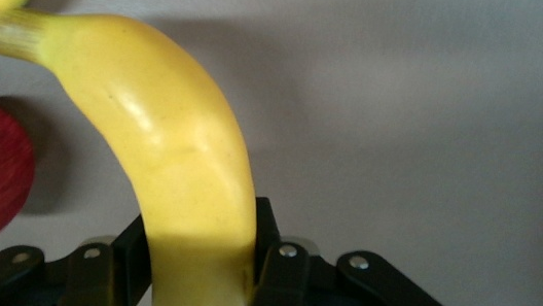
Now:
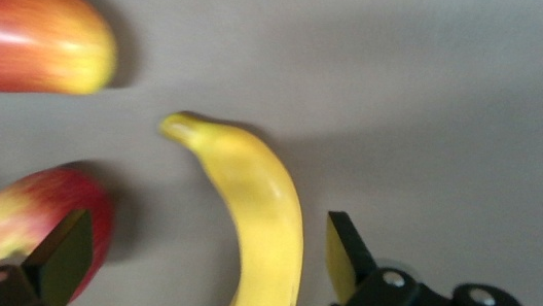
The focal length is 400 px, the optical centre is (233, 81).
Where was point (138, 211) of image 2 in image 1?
[67, 158]
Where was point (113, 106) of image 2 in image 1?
hidden
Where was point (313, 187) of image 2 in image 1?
[267, 143]
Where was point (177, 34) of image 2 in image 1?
out of view
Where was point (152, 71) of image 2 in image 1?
out of view
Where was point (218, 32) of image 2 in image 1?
out of view
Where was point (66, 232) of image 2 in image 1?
on the gripper
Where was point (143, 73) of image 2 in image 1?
out of view
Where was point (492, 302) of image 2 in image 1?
on the gripper
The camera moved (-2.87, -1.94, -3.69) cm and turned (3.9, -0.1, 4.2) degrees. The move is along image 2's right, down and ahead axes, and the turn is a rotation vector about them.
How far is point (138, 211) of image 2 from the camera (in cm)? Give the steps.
Match in image 1: (67, 158)
Lens distortion: small
Without the rotation = (67, 158) rotated by (-3.9, 0.1, -4.2) degrees = (72, 199)
Disparity in x = 72 − 138 = -66 px
Pixels from centre = 72 − 233 = -161 px
Depth = (focal length × move right − pixels from centre × move ahead) ÷ disparity = (400 × (-2.87) − (-161) × (-3.69)) ÷ (-66) = (-1148 − 594.09) ÷ (-66) = -1742.09 ÷ (-66) = 26.4 cm
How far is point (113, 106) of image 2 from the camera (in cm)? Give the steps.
Match in image 1: hidden, so can't triangulate
Depth by eye ≈ 25.9 cm
